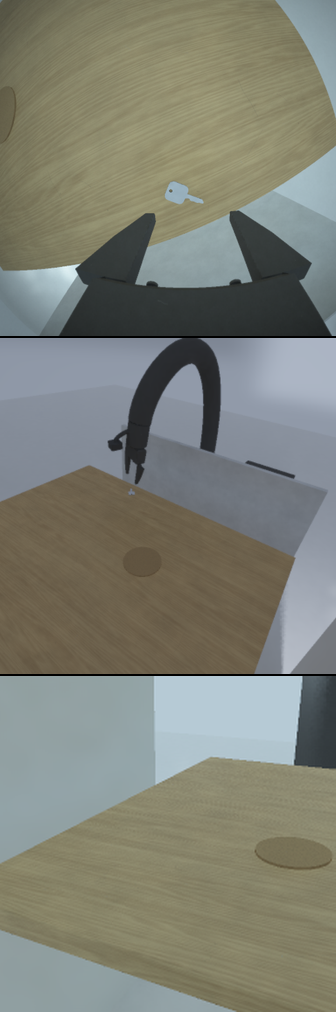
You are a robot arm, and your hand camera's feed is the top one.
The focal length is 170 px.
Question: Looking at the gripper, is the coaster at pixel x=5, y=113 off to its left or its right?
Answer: left

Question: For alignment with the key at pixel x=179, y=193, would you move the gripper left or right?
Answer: left

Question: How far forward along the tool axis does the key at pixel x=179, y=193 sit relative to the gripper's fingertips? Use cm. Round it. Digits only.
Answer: 5

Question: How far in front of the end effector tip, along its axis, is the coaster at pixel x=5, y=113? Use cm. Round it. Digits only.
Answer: 3

